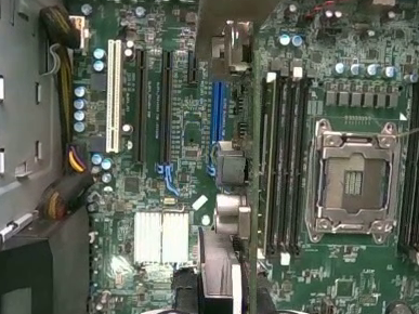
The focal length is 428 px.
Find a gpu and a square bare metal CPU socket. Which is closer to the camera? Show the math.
Gpu: pixel (217, 293), depth ≈ 12.0 cm
Square bare metal CPU socket: pixel (354, 181), depth ≈ 35.1 cm
Compare the depths: 12.0 < 35.1
Answer: gpu
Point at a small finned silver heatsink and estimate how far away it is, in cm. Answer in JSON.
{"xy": [162, 236], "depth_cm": 34.9}
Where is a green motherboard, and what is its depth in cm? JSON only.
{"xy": [359, 288], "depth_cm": 36.5}
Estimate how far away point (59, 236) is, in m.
0.255
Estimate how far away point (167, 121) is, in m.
0.341
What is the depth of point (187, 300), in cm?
12.6
